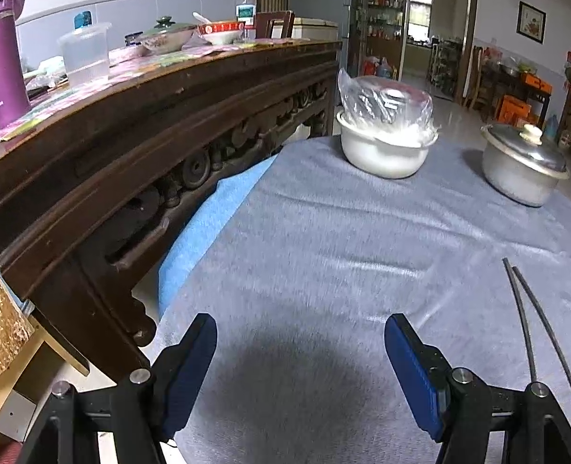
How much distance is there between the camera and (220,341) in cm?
25.0

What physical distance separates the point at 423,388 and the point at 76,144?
0.281m

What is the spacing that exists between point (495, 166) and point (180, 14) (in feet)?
5.701

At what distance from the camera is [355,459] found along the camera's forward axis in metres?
0.168

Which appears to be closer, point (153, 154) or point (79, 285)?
point (79, 285)

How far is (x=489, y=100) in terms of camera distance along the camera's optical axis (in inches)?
120.81

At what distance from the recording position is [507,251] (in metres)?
0.333

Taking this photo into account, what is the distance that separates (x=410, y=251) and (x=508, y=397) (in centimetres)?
29.5

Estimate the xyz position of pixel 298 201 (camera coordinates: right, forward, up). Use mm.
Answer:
(18, 415, 43)

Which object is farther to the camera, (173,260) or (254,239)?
(254,239)

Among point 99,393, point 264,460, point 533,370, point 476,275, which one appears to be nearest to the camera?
point 99,393

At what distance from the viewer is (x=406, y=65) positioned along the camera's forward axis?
3985 mm

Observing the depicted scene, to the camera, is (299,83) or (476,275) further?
(299,83)

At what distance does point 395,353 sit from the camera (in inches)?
3.88

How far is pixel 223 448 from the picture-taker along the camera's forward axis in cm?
17.6

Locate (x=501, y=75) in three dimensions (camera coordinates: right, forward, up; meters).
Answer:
(2.808, 2.624, 2.111)

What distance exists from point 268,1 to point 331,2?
0.605 meters

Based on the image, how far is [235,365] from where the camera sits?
23.3 cm

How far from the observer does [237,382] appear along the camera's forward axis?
0.221 m

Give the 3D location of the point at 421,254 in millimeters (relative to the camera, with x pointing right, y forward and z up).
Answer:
(169, 333, -27)

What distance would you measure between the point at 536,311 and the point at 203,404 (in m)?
0.387

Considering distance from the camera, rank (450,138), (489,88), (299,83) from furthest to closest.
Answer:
1. (489,88)
2. (450,138)
3. (299,83)
